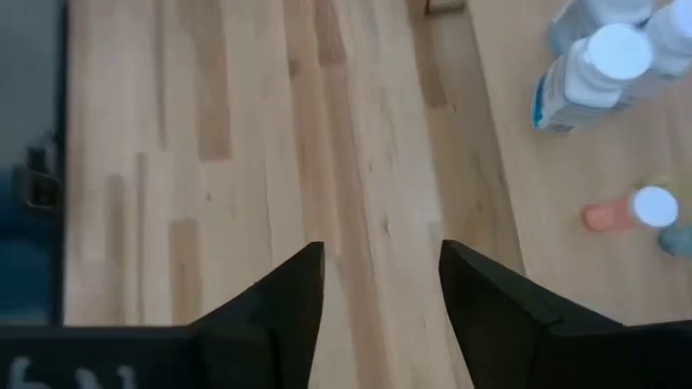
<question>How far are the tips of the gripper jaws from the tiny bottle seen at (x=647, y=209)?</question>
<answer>approximately 21.9 centimetres</answer>
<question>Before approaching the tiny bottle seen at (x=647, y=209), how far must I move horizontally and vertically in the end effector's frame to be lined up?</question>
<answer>18.4 centimetres right, then 3.1 centimetres down</answer>
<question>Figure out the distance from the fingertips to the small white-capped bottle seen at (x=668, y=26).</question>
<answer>approximately 26.8 centimetres</answer>
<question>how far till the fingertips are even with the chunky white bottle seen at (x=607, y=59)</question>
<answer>approximately 14.5 centimetres</answer>
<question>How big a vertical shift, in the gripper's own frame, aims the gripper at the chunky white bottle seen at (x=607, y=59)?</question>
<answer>6.1 centimetres up</answer>
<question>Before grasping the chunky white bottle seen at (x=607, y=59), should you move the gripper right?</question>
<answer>yep</answer>
